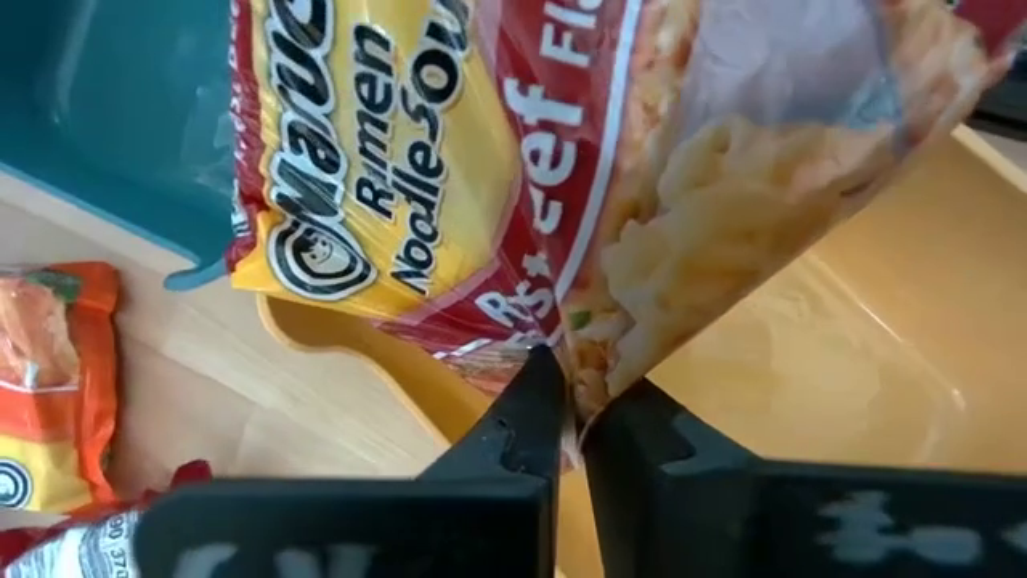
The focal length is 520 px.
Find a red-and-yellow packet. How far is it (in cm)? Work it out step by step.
Pixel: (58, 297)
Edges: (59, 265), (59, 511)
Span in pixels = 511 − 265 = 246 px
Physical span ≈ 10.9 cm
Distance = focal length × physical span ÷ span in pixels = 520 × 10.9 ÷ 246 = 23.0 cm
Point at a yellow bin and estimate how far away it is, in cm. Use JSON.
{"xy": [857, 368], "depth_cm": 18.3}
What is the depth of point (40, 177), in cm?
20.8
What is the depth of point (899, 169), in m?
0.061
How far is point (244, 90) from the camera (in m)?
0.085
